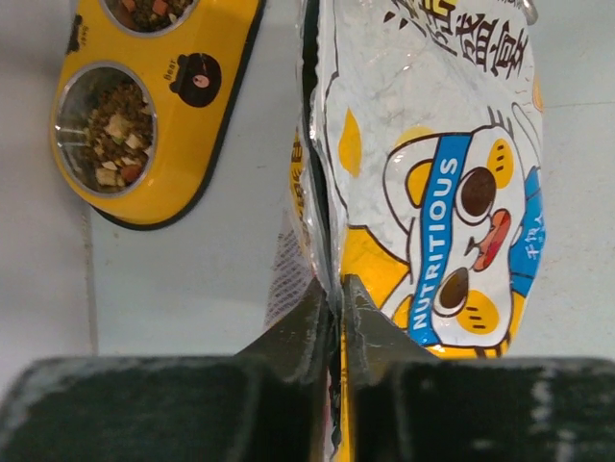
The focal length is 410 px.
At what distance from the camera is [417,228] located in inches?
6.68

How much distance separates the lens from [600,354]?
324mm

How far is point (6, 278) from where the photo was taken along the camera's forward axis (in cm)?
47.4

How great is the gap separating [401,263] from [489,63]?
10.7 centimetres

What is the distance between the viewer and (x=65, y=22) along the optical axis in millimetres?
523

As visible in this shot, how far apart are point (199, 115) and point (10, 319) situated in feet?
1.008

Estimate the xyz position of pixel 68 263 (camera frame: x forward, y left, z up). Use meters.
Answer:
(0.536, 0.293, -0.040)

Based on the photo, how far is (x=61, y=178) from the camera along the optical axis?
526mm

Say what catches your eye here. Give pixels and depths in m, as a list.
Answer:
- bag (433, 192): 0.170 m

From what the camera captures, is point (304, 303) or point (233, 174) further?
point (233, 174)

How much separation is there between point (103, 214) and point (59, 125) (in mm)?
108

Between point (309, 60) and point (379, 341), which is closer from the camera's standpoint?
point (379, 341)

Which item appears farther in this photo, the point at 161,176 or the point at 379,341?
the point at 161,176

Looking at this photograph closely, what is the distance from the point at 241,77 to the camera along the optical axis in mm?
430

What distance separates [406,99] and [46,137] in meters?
0.494

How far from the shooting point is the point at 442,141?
0.168m

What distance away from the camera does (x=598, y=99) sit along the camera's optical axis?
0.309m

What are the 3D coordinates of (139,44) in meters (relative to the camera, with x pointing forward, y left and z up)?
(0.421, 0.164, 0.183)
